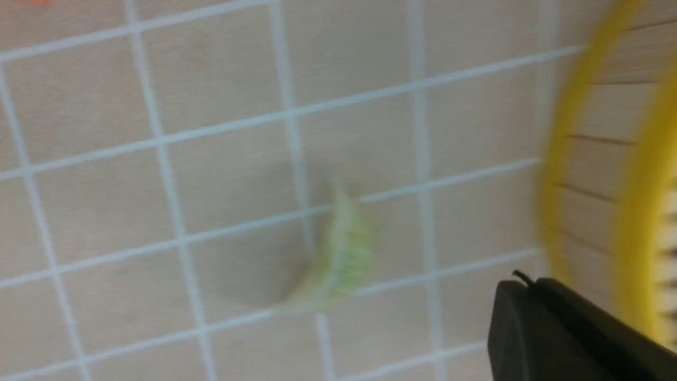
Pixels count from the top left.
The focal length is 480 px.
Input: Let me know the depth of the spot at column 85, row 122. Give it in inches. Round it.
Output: 7 inches
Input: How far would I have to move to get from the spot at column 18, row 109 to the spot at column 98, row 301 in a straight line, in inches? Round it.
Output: 3 inches
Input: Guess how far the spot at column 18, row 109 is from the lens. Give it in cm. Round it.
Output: 17 centimeters
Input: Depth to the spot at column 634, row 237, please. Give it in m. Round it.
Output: 0.17 meters
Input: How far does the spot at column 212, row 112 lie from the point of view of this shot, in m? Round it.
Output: 0.17 meters
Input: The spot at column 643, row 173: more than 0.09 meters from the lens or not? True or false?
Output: True
